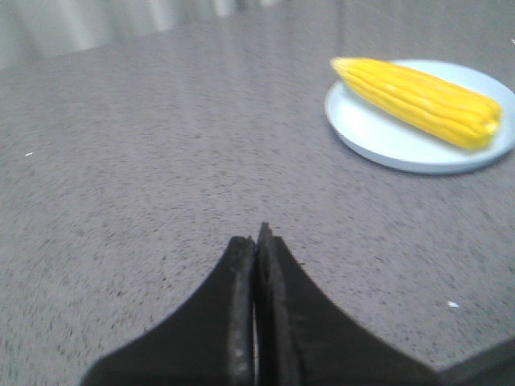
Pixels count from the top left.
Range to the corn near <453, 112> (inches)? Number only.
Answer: 13.7
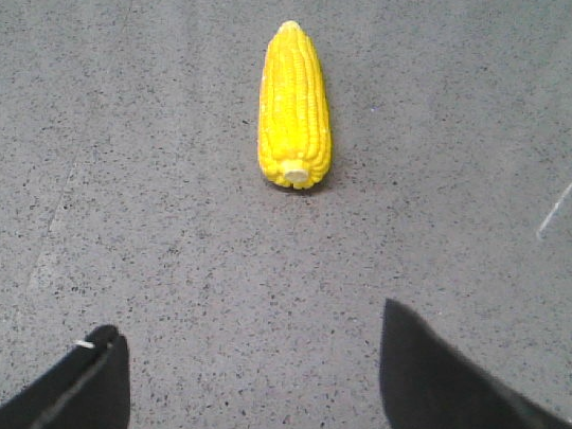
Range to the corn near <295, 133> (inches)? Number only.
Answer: 13.8
